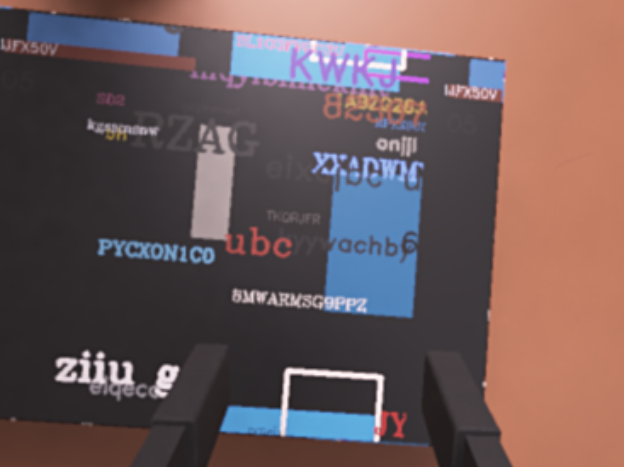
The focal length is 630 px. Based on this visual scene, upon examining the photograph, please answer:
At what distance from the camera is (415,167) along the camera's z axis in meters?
0.22

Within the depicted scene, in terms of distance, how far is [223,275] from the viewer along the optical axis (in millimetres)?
208

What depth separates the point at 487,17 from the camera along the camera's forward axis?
0.893 ft

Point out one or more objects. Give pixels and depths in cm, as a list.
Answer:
- box [152, 221]: 20.9 cm

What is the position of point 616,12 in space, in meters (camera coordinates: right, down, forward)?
(0.130, -0.094, 0.276)

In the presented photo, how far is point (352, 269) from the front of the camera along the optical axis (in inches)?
8.31

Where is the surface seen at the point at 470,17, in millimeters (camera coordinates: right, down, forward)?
(67, -90, 272)

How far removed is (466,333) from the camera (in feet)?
0.69

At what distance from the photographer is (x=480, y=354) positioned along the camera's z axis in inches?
8.29

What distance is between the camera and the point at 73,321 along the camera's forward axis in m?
0.20

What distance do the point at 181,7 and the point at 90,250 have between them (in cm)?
11.5

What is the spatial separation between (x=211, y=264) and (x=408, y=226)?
2.67 inches

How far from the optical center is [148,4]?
26.3 cm
